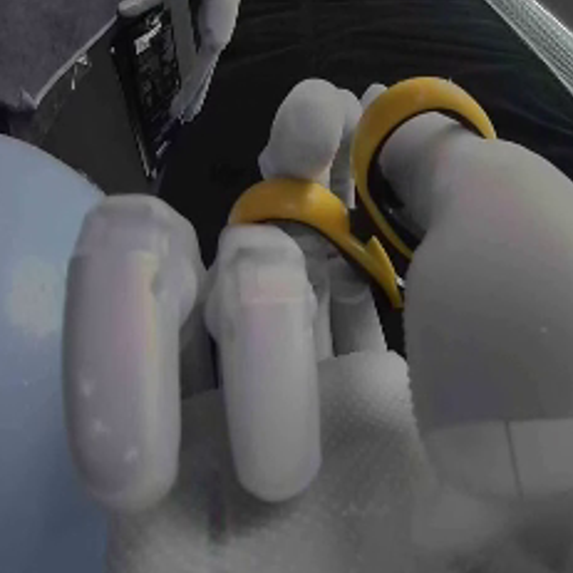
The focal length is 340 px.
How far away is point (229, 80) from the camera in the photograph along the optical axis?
1.177 m

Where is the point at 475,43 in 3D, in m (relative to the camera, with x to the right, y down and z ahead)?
(0.985, -1.048, 1.391)

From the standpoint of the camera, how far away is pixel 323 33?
1.360 meters

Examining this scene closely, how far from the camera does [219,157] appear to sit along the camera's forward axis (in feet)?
3.221

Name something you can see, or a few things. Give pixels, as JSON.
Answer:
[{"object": "yellow handles", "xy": [388, 169]}]

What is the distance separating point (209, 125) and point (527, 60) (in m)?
1.711

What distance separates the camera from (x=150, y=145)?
17.81 inches

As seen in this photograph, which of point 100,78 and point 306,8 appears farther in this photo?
point 306,8

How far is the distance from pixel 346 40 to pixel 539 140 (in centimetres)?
94.5

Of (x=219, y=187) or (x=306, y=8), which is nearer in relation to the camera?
(x=219, y=187)

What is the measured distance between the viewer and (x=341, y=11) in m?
1.488

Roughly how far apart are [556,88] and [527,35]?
41.1cm

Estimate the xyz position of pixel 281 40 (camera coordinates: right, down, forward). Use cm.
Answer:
(-6.3, -84.9, 132.1)

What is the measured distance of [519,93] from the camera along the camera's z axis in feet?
3.872

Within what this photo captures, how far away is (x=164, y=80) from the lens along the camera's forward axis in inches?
17.67

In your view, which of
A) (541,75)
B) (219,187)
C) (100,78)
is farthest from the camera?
(541,75)

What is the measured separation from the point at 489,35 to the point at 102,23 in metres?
2.013

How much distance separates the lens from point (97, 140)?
349 millimetres
